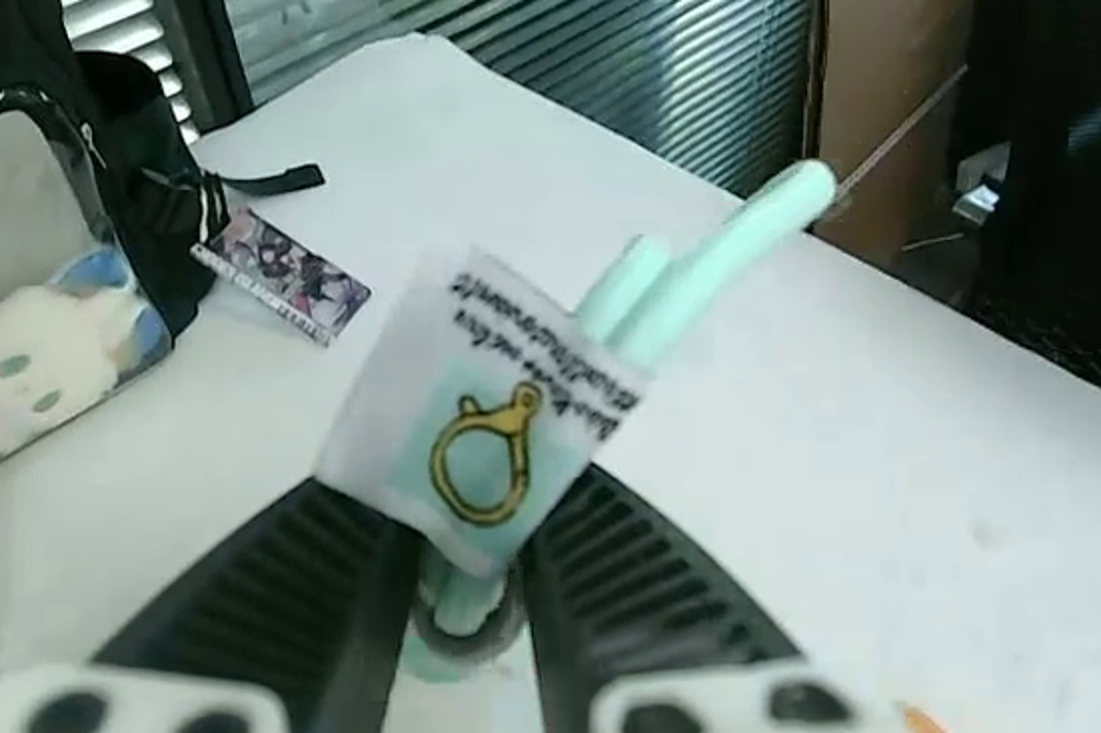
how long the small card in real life 3.8 inches
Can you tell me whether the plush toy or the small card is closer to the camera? The plush toy
